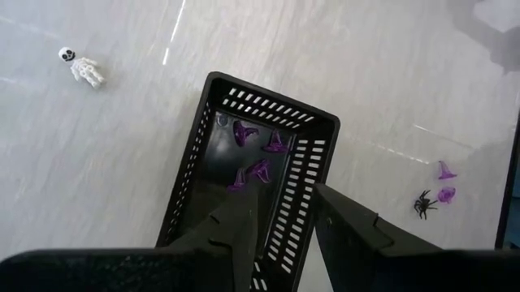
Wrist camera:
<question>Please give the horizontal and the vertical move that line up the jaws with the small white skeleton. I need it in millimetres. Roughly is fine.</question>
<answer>left by 148 and up by 44</answer>
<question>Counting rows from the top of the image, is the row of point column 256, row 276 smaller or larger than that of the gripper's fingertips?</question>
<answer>larger</answer>
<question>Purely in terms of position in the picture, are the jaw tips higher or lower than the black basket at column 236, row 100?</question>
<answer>lower</answer>
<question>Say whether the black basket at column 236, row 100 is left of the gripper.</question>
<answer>yes</answer>
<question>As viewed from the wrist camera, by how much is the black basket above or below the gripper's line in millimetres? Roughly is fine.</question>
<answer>up by 19</answer>
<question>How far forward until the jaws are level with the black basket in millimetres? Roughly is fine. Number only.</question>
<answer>121</answer>
